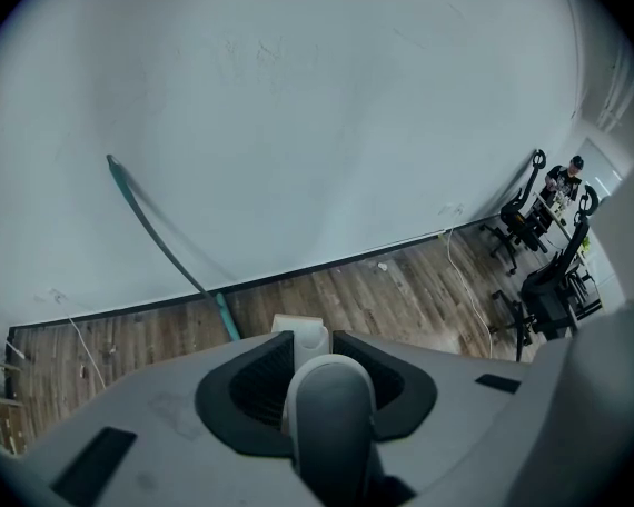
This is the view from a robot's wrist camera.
### Could you estimate how far the spot at (431, 148) is from the camera in cm? Answer in JSON.
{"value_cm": 48.3}

### Along the camera's depth axis, how much farther is the spot at (207, 169) than the spot at (186, 153) in cm? Answer in JSON.
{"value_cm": 4.9}

### Checking: how far is the spot at (459, 226) from my camera right now in cm? Answer in JSON.
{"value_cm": 134.5}

